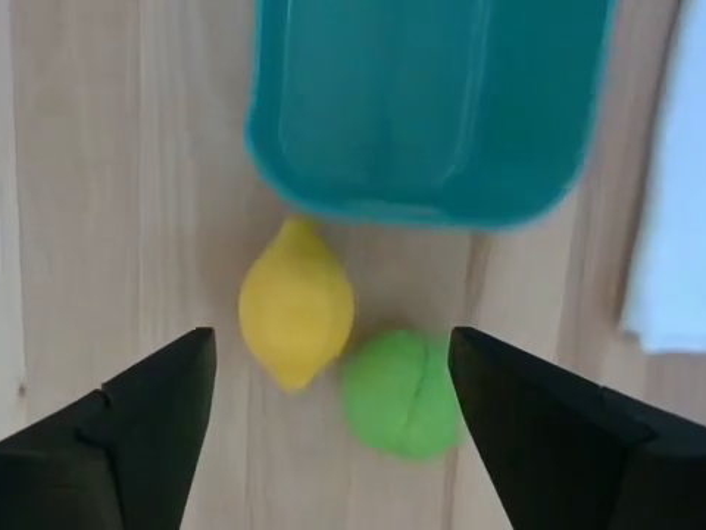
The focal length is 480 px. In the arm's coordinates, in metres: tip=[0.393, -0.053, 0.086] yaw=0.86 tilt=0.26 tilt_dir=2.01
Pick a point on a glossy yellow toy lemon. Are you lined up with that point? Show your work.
Glossy yellow toy lemon: at (297, 301)
Going straight down, the gripper lands at: (305, 305)
Offset right in the picture ≈ -0.003 m
Offset up in the picture ≈ 0.002 m
Picture right, in the arm's axes = (cos(yaw), sin(yaw)) = (cos(0.86), sin(0.86)) = (0.652, 0.758)
Picture up, in the arm's axes = (-sin(yaw), cos(yaw)) = (-0.758, 0.652)
Move = offset right · picture right + offset up · picture up = -0.003 · (0.652, 0.758) + 0.002 · (-0.758, 0.652) = (-0.003, -0.001) m
New position = tip + move = (0.393, -0.053) + (-0.003, -0.001) = (0.390, -0.054) m
Length of the move = √((-0.003)² + (-0.001)²) = 0.003 m
Lined up (within 0.02 m)? 0.003 < 0.02, so yes
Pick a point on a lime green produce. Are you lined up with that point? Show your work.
Lime green produce: at (399, 396)
Going straight down, the gripper lands at: (305, 305)
Offset right in the picture ≈ 0.036 m
Offset up in the picture ≈ -0.035 m
Picture right, in the arm's axes = (cos(yaw), sin(yaw)) = (cos(0.86), sin(0.86)) = (0.652, 0.758)
Picture up, in the arm's axes = (-sin(yaw), cos(yaw)) = (-0.758, 0.652)
Move = offset right · picture right + offset up · picture up = 0.036 · (0.652, 0.758) + (-0.035) · (-0.758, 0.652) = (0.050, 0.004) m
New position = tip + move = (0.393, -0.053) + (0.050, 0.004) = (0.443, -0.049) m
Length of the move = √(0.050² + 0.004²) = 0.050 m
Lined up (within 0.02 m)? 0.050 ≥ 0.02, so no
